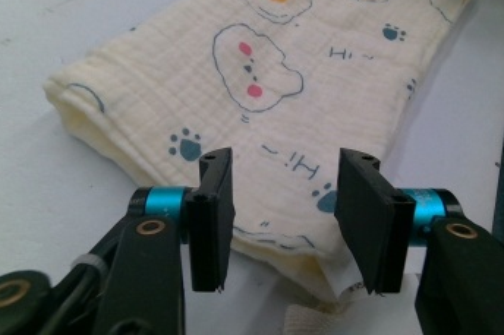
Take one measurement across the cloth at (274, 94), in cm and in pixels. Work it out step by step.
Real size ≈ 14.6 cm
Edges: (122, 35), (392, 140)
Apparent size = √((392 - 122)² + (140 - 35)²) = 290 px
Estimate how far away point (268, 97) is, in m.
0.171
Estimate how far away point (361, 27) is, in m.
0.217
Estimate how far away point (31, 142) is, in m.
0.138
